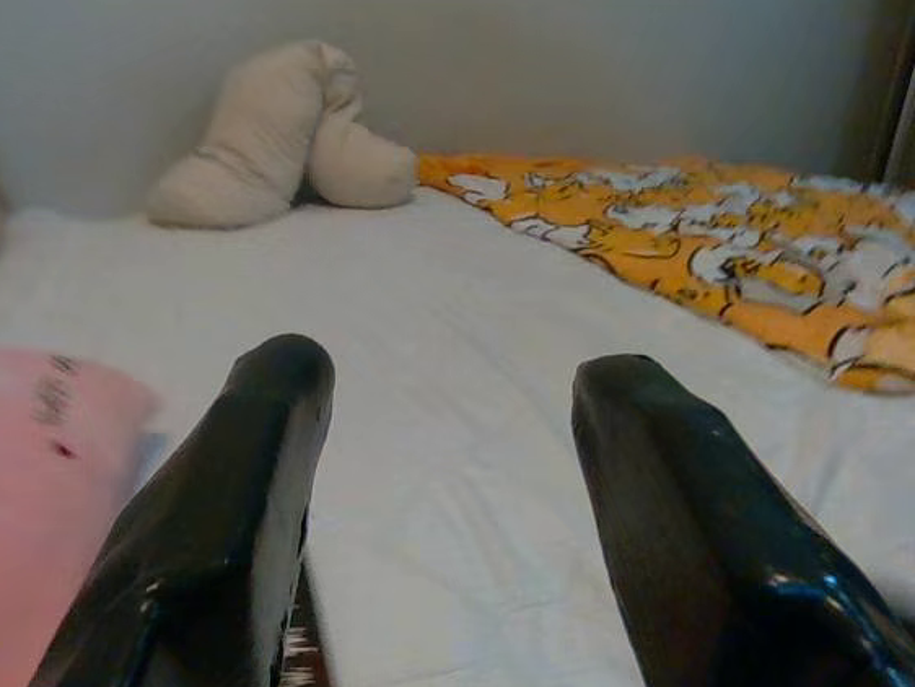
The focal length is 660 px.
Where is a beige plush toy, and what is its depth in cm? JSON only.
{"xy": [279, 132], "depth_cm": 106.7}
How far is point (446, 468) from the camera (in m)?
0.463
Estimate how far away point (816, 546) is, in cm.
6.1
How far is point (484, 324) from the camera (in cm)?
69.6
